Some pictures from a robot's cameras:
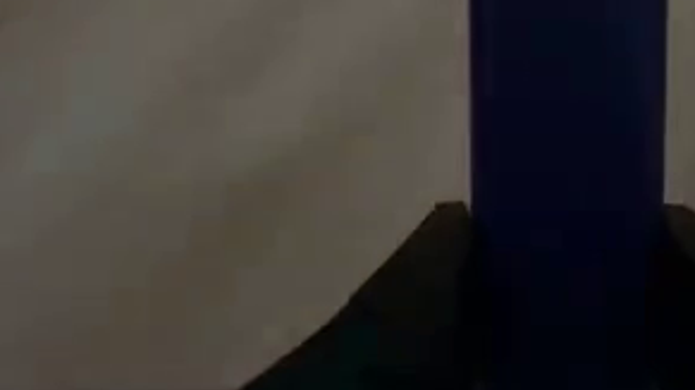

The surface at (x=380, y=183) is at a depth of 8.3 in.
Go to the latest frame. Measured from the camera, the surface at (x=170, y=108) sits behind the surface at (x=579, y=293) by 5.2 in.
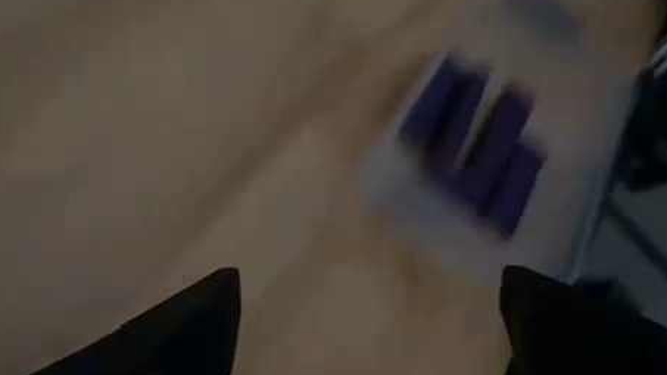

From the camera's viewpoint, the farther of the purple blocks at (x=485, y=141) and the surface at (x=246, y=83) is the purple blocks at (x=485, y=141).
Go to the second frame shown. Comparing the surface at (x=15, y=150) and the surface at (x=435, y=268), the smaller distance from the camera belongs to the surface at (x=15, y=150).
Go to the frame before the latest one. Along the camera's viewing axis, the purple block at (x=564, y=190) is 3.4 in out.
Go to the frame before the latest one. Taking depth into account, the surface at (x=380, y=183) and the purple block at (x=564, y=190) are 4.9 in apart.
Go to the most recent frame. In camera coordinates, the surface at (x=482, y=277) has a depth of 12.6 in.
